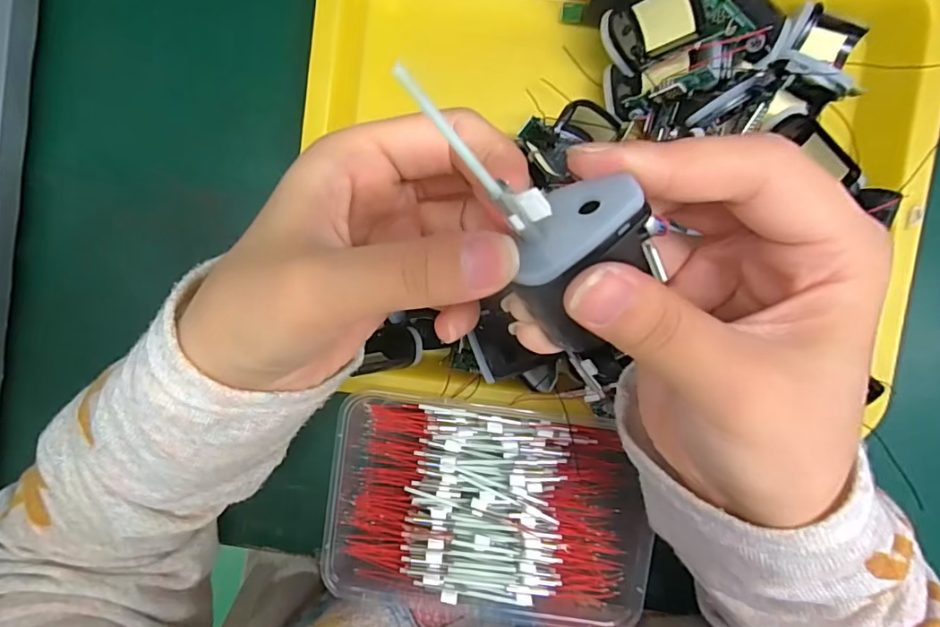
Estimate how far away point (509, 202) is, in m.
0.101
